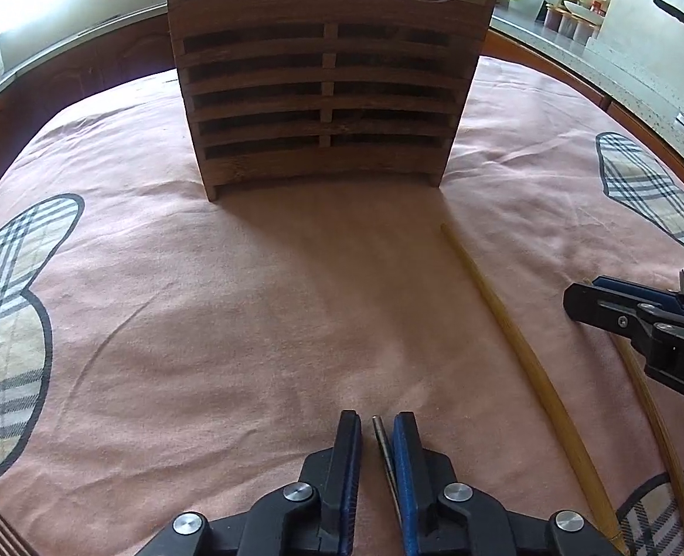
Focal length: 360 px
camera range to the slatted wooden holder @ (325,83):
174 millimeters
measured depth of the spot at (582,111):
401 millimeters
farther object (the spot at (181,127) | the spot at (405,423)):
The spot at (181,127)
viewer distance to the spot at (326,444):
127 millimeters
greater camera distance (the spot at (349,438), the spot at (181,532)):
The spot at (349,438)
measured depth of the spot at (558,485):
115 millimeters
